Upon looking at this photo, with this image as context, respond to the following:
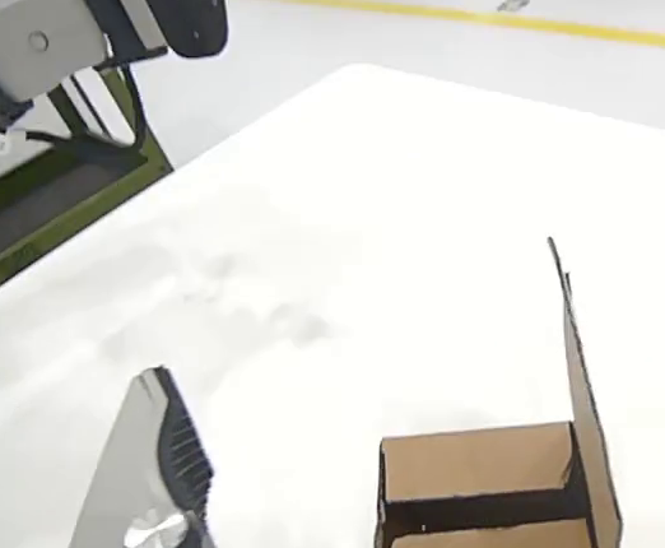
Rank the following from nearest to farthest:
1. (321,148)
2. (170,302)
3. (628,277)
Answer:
1. (628,277)
2. (170,302)
3. (321,148)

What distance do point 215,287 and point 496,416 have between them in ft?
0.886

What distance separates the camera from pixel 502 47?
2.221 m

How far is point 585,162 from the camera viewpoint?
48.5 centimetres

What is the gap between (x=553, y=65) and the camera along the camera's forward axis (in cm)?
200.3

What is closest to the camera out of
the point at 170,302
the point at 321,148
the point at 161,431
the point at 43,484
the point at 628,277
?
the point at 161,431

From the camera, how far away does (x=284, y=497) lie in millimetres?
349

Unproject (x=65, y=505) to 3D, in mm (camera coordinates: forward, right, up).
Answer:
(403, -167, -145)

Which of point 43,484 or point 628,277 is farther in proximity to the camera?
point 43,484

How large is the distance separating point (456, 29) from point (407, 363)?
7.736 feet

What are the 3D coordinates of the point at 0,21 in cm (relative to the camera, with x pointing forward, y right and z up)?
(32.2, -15.0, 11.4)

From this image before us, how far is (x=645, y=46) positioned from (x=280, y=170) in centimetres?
178.8

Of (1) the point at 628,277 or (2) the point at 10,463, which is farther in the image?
(2) the point at 10,463

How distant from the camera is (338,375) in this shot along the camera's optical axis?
1.327 ft

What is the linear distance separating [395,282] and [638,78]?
1696mm

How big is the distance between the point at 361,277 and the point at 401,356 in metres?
0.094

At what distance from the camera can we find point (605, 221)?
0.425m

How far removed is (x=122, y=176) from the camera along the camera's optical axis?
1.131 m

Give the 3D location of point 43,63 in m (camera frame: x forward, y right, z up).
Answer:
(0.333, -0.137, 0.098)

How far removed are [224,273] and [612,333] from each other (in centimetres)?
31.6

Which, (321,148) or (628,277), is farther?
(321,148)

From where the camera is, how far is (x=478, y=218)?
1.562 feet

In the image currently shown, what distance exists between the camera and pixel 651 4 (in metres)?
2.135
